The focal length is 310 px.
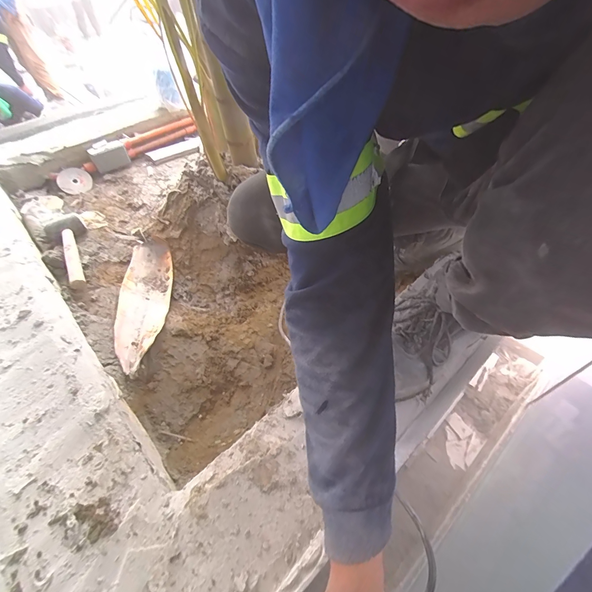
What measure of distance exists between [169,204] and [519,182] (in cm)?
91.0

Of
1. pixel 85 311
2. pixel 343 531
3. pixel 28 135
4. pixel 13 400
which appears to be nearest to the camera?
pixel 343 531

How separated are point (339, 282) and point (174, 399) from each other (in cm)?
50.4

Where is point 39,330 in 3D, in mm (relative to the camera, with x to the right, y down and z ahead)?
(-479, 64, 578)

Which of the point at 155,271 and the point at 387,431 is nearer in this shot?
the point at 387,431

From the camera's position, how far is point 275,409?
47.7 cm

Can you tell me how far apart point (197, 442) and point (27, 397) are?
0.280 meters

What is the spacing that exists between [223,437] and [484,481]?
0.908 meters

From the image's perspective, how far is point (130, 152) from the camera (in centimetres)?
122.1

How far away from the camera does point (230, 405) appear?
2.031 feet

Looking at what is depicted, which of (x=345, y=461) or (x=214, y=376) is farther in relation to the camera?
(x=214, y=376)

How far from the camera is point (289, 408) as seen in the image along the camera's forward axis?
1.551 ft

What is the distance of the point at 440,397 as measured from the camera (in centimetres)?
46.0

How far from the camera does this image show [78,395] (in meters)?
0.491

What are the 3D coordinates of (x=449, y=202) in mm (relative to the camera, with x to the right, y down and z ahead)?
(203, -123, 419)

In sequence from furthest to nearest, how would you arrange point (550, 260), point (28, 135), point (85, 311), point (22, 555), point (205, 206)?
1. point (28, 135)
2. point (205, 206)
3. point (85, 311)
4. point (22, 555)
5. point (550, 260)

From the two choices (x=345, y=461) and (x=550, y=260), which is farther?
(x=345, y=461)

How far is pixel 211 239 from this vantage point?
2.729 feet

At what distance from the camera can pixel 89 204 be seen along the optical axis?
3.664ft

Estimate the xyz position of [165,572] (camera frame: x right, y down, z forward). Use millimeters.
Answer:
(-148, 314, 349)

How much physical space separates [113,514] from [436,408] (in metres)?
0.449

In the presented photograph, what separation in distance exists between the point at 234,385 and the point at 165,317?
24.3 centimetres

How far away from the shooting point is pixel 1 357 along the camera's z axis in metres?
0.544
